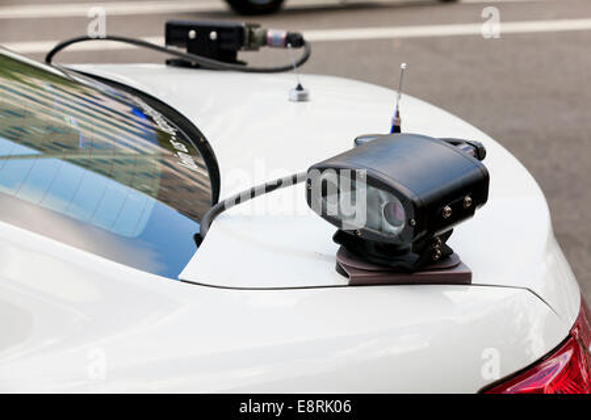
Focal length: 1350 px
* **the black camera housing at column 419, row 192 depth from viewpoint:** 1.34 meters
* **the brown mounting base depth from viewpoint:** 1.40 meters
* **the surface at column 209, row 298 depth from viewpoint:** 1.37 meters
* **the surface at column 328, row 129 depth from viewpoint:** 1.79 meters
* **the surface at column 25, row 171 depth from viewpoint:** 1.48 meters
